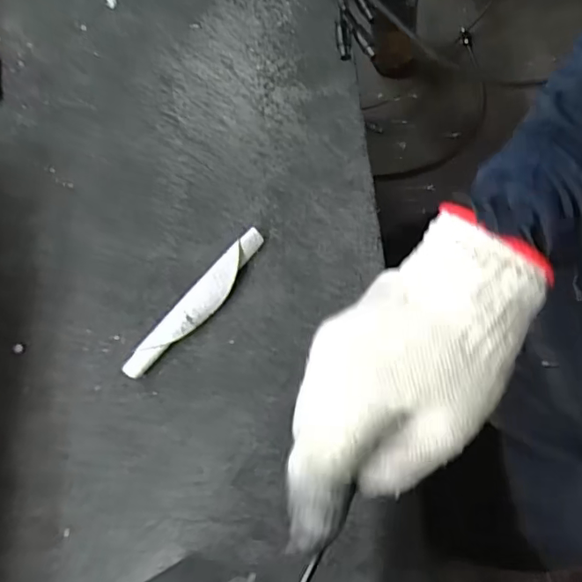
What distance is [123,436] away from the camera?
0.374 metres

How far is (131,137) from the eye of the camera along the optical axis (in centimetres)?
42.7

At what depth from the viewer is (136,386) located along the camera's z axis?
0.380 metres

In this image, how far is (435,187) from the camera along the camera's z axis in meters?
1.226

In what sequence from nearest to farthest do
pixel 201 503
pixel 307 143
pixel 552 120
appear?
pixel 552 120 < pixel 201 503 < pixel 307 143

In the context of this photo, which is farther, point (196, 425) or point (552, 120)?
point (196, 425)

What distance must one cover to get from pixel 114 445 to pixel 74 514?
0.041 meters

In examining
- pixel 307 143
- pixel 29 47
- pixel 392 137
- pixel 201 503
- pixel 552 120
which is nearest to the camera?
pixel 552 120

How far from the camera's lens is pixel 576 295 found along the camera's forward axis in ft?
1.081

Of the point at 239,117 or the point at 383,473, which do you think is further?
the point at 239,117

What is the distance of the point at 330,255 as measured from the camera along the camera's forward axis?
1.228ft

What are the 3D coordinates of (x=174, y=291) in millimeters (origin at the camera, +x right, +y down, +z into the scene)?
(-75, -5, 392)

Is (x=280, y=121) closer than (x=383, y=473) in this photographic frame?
No

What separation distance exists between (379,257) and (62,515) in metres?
0.245

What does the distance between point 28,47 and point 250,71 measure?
7.31 inches

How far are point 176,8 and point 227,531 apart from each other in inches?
16.07

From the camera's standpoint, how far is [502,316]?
22.1 centimetres

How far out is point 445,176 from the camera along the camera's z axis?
4.057 ft

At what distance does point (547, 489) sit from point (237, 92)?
0.413m

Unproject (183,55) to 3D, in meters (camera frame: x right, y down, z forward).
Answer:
(-0.086, -0.199, 0.440)

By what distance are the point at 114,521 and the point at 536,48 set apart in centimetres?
154.1

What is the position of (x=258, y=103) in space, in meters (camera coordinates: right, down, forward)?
(-0.024, -0.154, 0.418)

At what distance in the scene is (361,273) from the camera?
1.196ft
